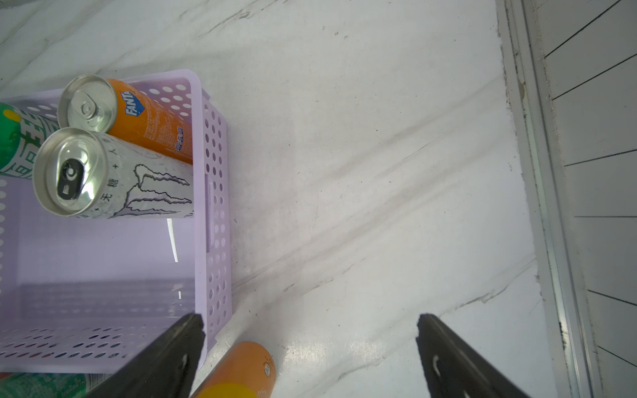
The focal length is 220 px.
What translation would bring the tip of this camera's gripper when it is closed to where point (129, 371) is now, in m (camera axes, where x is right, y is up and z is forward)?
(-0.054, 0.003, -0.030)

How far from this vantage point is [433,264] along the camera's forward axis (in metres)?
0.25

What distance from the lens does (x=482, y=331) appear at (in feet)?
0.78

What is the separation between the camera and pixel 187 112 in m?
0.27

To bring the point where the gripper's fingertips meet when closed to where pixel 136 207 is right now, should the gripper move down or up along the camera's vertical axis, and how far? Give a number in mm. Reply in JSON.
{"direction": "up", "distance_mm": 44}

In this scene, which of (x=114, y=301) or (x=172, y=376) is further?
(x=114, y=301)

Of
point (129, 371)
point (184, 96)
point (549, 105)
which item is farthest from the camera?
point (549, 105)

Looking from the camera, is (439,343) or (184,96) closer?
(439,343)

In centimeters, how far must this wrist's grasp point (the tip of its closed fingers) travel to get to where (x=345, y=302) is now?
17.6

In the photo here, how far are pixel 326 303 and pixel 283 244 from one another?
0.08m

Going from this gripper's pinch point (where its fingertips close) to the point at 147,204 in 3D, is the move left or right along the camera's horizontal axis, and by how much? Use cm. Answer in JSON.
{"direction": "left", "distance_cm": 13.0}

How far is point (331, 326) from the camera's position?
10.08 inches

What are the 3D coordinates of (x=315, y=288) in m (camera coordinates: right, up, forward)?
(0.006, -0.098, 0.261)

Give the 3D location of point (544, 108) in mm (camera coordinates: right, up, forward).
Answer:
(282, 102, 267)

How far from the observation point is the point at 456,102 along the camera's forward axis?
0.26m

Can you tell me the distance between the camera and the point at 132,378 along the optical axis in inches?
2.45

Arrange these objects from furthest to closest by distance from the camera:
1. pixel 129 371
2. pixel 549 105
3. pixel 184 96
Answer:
pixel 549 105
pixel 184 96
pixel 129 371

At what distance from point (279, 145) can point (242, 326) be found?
0.692 ft

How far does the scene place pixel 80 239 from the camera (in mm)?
303

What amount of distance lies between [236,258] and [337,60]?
0.861ft

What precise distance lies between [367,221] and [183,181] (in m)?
0.20

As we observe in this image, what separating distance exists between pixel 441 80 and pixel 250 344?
1.200ft

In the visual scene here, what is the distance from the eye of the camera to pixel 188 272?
0.28m

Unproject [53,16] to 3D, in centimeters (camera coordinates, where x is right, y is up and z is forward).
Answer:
(-40.1, 26.6, 34.7)

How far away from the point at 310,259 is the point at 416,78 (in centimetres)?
23.9

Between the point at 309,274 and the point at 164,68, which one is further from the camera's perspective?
the point at 164,68

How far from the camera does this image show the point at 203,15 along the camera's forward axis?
311mm
